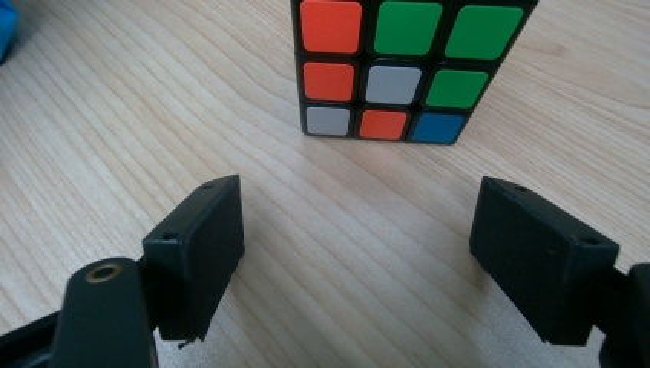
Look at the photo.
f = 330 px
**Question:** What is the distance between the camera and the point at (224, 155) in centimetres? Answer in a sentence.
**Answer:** I'd estimate 12.0 centimetres.

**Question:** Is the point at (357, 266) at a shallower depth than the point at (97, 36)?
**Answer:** yes

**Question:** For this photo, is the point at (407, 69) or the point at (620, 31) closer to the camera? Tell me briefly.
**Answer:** Going with the point at (407, 69).

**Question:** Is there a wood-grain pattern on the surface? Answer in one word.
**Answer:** Yes

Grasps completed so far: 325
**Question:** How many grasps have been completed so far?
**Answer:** 325 grasps

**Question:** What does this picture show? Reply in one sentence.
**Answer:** A black two-fingered gripper is open over a light wood-grain surface, with a colourful puzzle cube in front of it and a bit of something blue at the left edge.

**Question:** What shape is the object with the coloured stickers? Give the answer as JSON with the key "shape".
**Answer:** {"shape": "cube"}

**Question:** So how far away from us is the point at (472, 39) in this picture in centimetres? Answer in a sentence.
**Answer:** The point at (472, 39) sits about 8.2 centimetres away.

